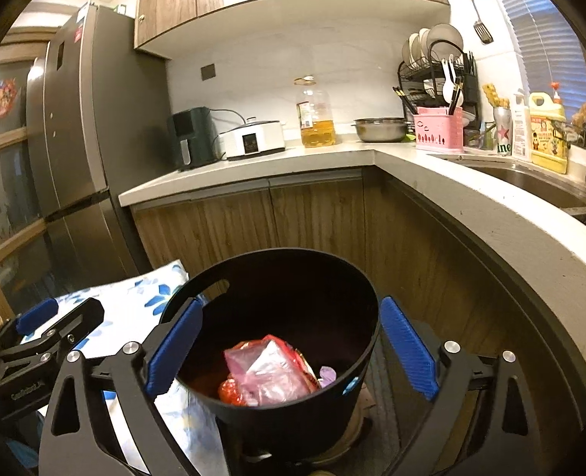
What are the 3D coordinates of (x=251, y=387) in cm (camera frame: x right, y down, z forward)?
(-3.6, 13.0, 17.1)

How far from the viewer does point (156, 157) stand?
1007mm

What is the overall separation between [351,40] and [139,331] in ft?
4.79

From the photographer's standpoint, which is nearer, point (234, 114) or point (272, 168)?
point (272, 168)

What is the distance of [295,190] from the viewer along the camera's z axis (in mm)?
723

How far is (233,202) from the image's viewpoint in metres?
0.75

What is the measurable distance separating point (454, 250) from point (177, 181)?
0.80 m

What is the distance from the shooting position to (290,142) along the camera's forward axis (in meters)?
1.11

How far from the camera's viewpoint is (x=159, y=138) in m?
1.02

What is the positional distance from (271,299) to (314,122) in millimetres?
830

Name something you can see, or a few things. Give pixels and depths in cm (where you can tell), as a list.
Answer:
- black bin [279,410]: 12.4 cm
- flowered cloth [129,299]: 38.5 cm
- pale counter [256,169]: 68.8 cm
- clear pinkish bag [269,370]
- small pale purple scrap [327,374]: 31.2 cm
- wooden cabinet [314,222]: 76.2 cm

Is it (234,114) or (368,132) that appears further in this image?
(234,114)

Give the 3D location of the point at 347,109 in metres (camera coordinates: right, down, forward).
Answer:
(0.284, -0.672, 1.068)

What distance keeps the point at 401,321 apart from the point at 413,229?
0.44 metres

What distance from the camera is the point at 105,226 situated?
69.4 cm

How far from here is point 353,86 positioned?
39.79 inches

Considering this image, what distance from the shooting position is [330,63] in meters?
0.97

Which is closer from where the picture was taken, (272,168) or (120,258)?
(272,168)
